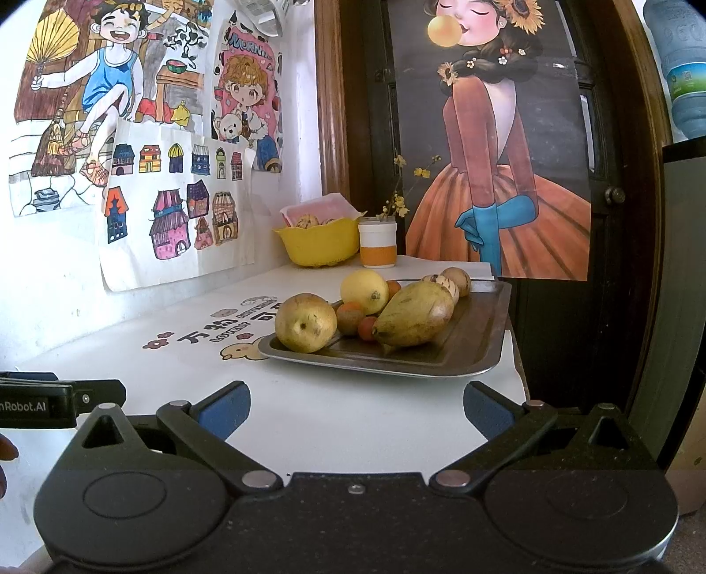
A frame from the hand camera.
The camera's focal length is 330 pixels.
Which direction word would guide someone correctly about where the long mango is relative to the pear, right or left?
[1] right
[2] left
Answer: 1
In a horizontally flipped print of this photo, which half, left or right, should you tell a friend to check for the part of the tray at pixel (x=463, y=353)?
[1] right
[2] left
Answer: 2
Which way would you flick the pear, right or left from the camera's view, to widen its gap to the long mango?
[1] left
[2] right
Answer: 1
